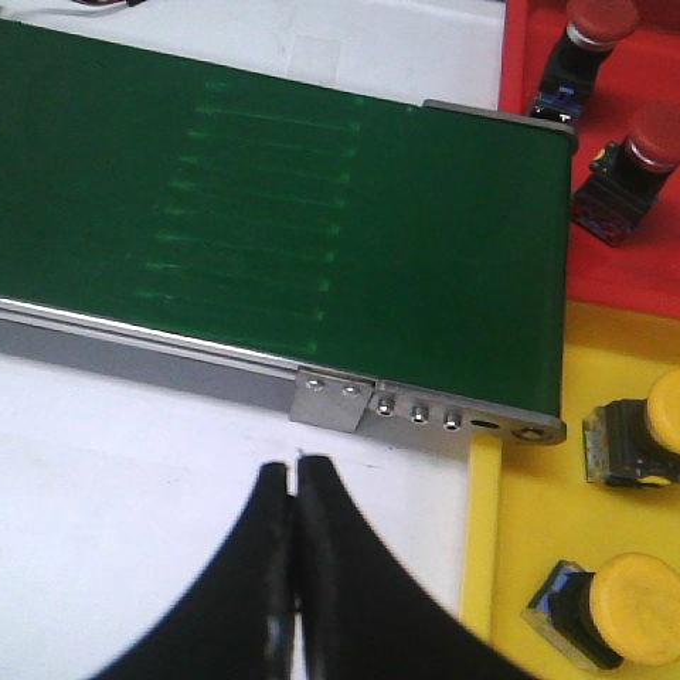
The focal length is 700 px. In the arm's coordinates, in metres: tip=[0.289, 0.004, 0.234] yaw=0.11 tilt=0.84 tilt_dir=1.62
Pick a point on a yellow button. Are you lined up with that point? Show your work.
Yellow button: pixel (642, 602)
Going straight down, the gripper lands at: (274, 624)
Gap right in the picture ~ 0.129 m
Gap up in the picture ~ 0.001 m
Picture right, in the arm's axes = (cos(yaw), sin(yaw)) = (cos(0.11), sin(0.11)) = (0.994, 0.110)
Picture up, in the arm's axes = (-sin(yaw), cos(yaw)) = (-0.110, 0.994)
Move = gap right * picture right + gap up * picture up = 0.129 * (0.994, 0.110) + 0.001 * (-0.110, 0.994) = (0.128, 0.015) m
Goal = tip + move = (0.289, 0.004) + (0.128, 0.015) = (0.417, 0.019) m
Length of the move = sqrt(0.128**2 + 0.015**2) = 0.129 m
Lined up (within 0.02 m)? 0.129 >= 0.02, so no
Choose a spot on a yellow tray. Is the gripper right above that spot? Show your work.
Yellow tray: pixel (554, 516)
Going straight down, the gripper lands at: (274, 624)
Gap right in the picture ~ 0.134 m
Gap up in the picture ~ 0.047 m
Picture right, in the arm's axes = (cos(yaw), sin(yaw)) = (cos(0.11), sin(0.11)) = (0.994, 0.110)
Picture up, in the arm's axes = (-sin(yaw), cos(yaw)) = (-0.110, 0.994)
Move = gap right * picture right + gap up * picture up = 0.134 * (0.994, 0.110) + 0.047 * (-0.110, 0.994) = (0.128, 0.061) m
Goal = tip + move = (0.289, 0.004) + (0.128, 0.061) = (0.417, 0.065) m
Length of the move = sqrt(0.128**2 + 0.061**2) = 0.142 m
Lined up (within 0.02 m)? 0.142 >= 0.02, so no
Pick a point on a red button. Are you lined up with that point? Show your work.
Red button: pixel (667, 133)
Going straight down, the gripper lands at: (274, 624)
Gap right in the picture ~ 0.189 m
Gap up in the picture ~ 0.212 m
Picture right, in the arm's axes = (cos(yaw), sin(yaw)) = (cos(0.11), sin(0.11)) = (0.994, 0.110)
Picture up, in the arm's axes = (-sin(yaw), cos(yaw)) = (-0.110, 0.994)
Move = gap right * picture right + gap up * picture up = 0.189 * (0.994, 0.110) + 0.212 * (-0.110, 0.994) = (0.165, 0.232) m
Goal = tip + move = (0.289, 0.004) + (0.165, 0.232) = (0.454, 0.236) m
Length of the move = sqrt(0.165**2 + 0.232**2) = 0.285 m
Lined up (within 0.02 m)? 0.285 >= 0.02, so no
